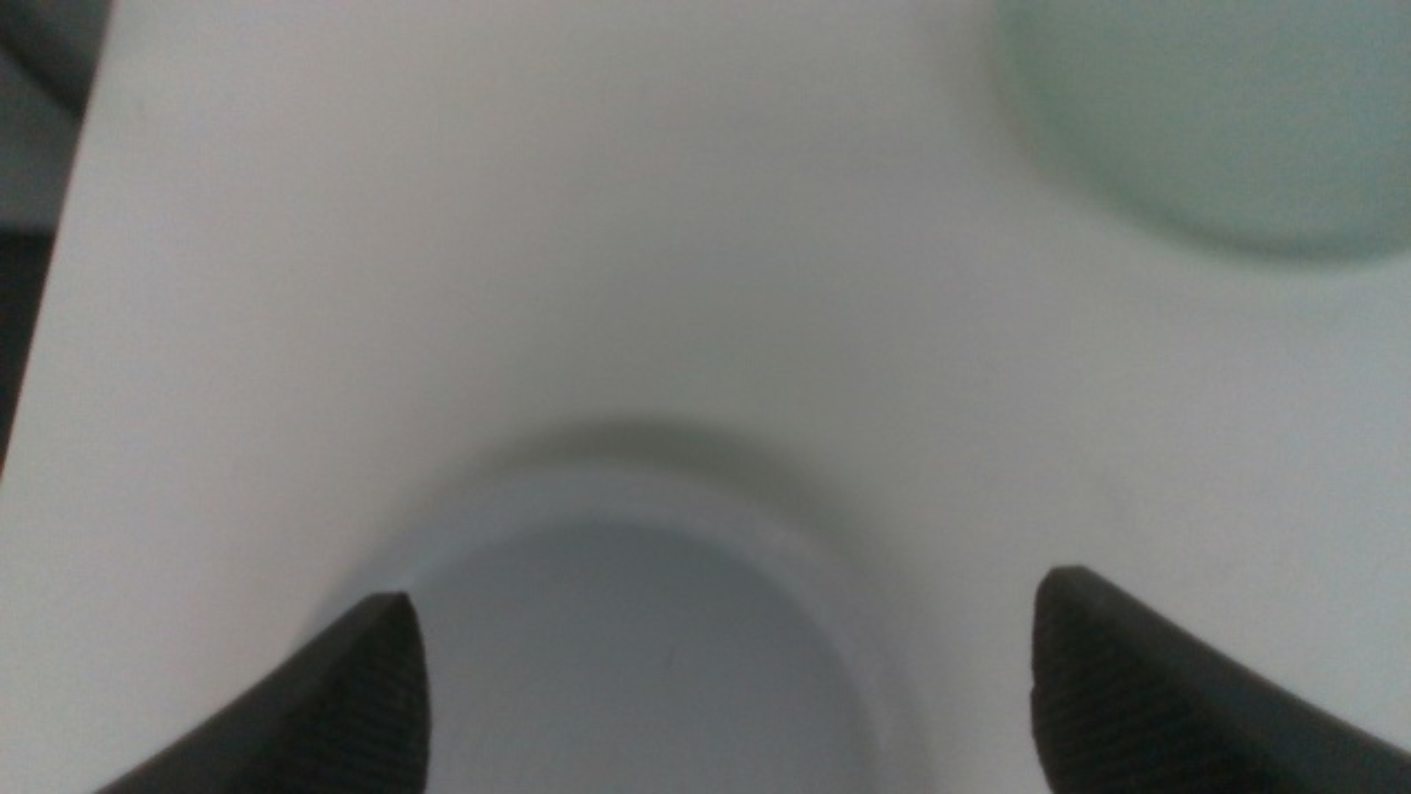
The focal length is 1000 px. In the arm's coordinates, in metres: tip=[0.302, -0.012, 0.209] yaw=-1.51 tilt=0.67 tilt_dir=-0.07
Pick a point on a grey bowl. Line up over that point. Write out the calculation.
Grey bowl: pixel (642, 649)
Where the gripper would land: (669, 689)
Gap right in the picture ≈ -0.007 m
Gap up in the picture ≈ 0.011 m
Picture right, in the arm's axes = (cos(yaw), sin(yaw)) = (cos(-1.51), sin(-1.51)) = (0.061, -0.998)
Picture up, in the arm's axes = (-sin(yaw), cos(yaw)) = (0.998, 0.061)
Move = gap right · picture right + gap up · picture up = -0.007 · (0.061, -0.998) + 0.011 · (0.998, 0.061) = (0.011, 0.008) m
Target = tip + move = (0.302, -0.012) + (0.011, 0.008) = (0.313, -0.004) m
Length of the move = √(0.011² + 0.008²) = 0.014 m
Lined up before the move (within 0.02 m)? 0.014 < 0.02, so yes
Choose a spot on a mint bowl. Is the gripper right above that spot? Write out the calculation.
Mint bowl: pixel (1213, 111)
Where the gripper would land: (669, 689)
Gap right in the picture ≈ 0.198 m
Gap up in the picture ≈ 0.194 m
Picture right, in the arm's axes = (cos(yaw), sin(yaw)) = (cos(-1.51), sin(-1.51)) = (0.061, -0.998)
Picture up, in the arm's axes = (-sin(yaw), cos(yaw)) = (0.998, 0.061)
Move = gap right · picture right + gap up · picture up = 0.198 · (0.061, -0.998) + 0.194 · (0.998, 0.061) = (0.206, -0.186) m
Target = tip + move = (0.302, -0.012) + (0.206, -0.186) = (0.508, -0.198) m
Length of the move = √(0.206² + (-0.186)²) = 0.278 m
Lined up (within 0.02 m)? 0.278 ≥ 0.02, so no
